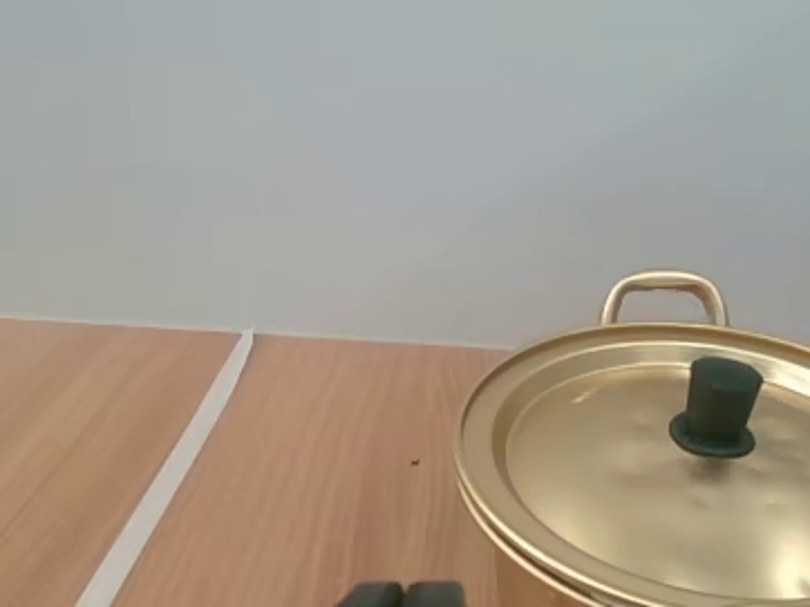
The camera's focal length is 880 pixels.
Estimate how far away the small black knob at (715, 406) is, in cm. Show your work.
Actual size ≈ 3.2 cm
Edges: (708, 456), (722, 359)
Size in the image = √((722 − 708)² + (456 − 359)²) = 98 px
Distance = focal length × actual size / size in the image = 880 × 3.2 / 98 = 28.7 cm
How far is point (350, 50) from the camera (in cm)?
41.8
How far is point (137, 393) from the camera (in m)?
0.44
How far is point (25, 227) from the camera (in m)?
0.47
